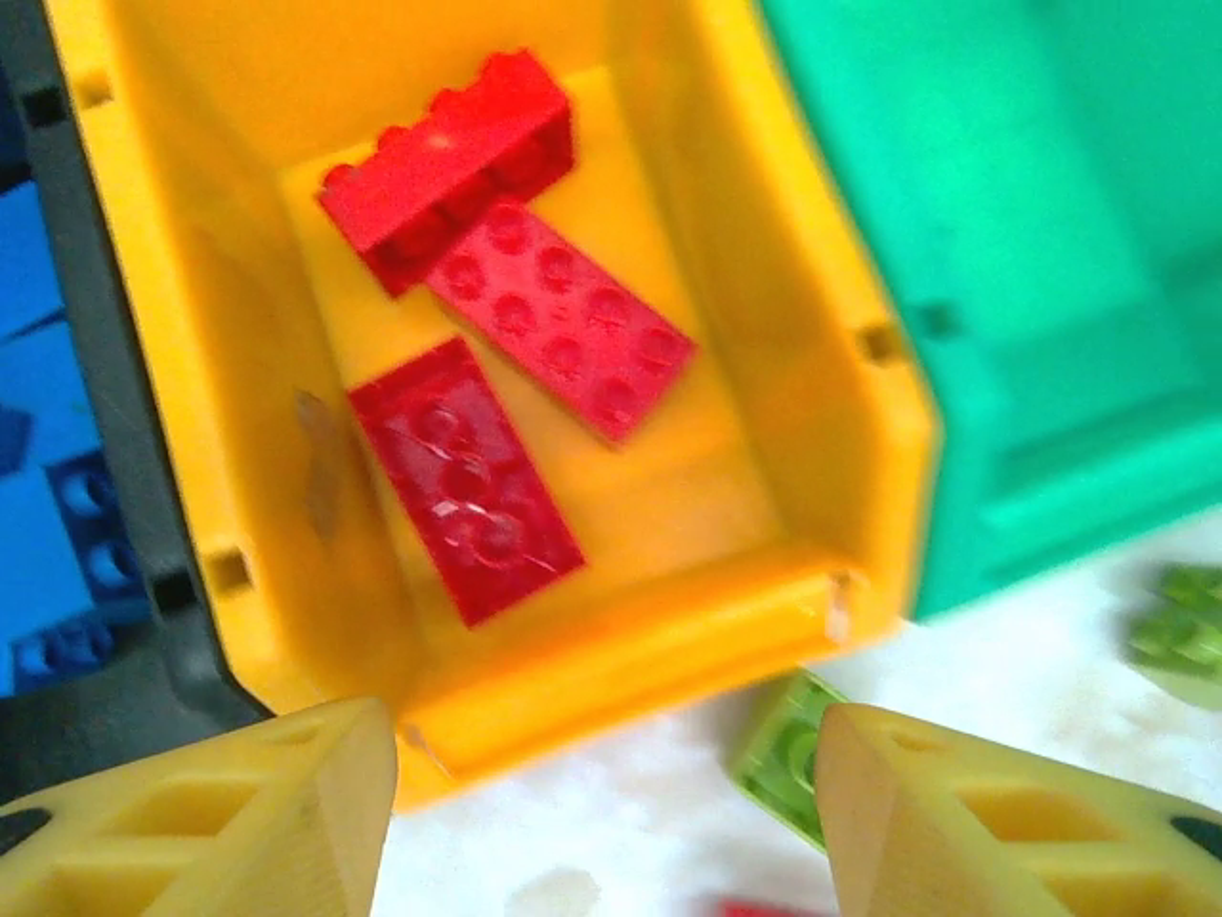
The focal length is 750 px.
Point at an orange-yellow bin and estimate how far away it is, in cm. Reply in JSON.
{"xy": [841, 363], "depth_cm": 13.3}
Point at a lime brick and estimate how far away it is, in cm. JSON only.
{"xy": [779, 755], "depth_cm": 17.5}
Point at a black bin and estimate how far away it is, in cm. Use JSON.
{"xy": [134, 669], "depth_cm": 19.4}
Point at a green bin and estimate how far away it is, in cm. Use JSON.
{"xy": [1032, 287], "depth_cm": 20.6}
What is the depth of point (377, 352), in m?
0.202
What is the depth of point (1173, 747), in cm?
19.5
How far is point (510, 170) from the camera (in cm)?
18.7
